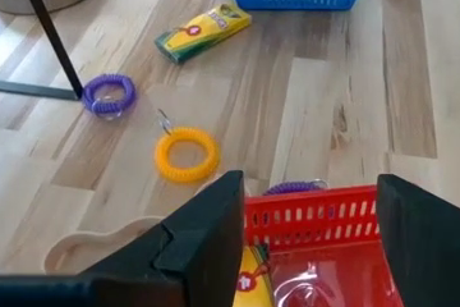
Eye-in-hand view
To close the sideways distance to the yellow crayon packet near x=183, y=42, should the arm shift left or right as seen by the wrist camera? left
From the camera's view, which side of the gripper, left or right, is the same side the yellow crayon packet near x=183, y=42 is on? left
